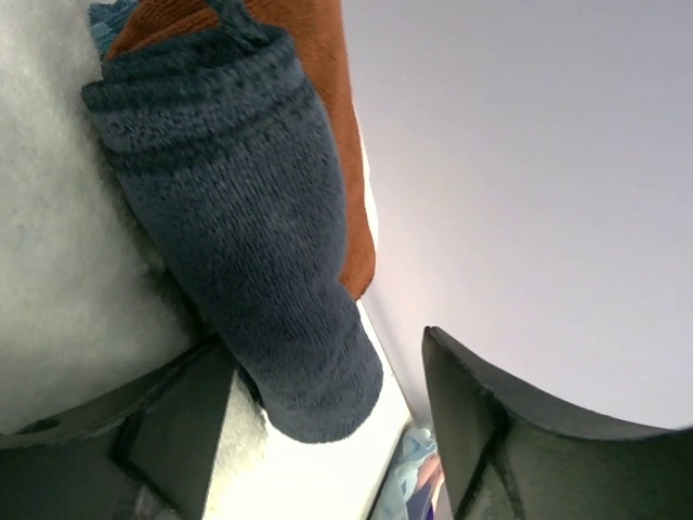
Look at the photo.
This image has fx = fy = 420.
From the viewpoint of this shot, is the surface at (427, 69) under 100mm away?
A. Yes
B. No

B. No

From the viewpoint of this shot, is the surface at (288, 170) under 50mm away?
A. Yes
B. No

B. No

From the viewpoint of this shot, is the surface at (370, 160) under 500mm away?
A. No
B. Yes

B. Yes

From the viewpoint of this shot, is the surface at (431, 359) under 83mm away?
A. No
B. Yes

A. No

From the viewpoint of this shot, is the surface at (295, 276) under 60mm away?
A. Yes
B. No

B. No

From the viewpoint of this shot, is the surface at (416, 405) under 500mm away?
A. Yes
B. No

B. No

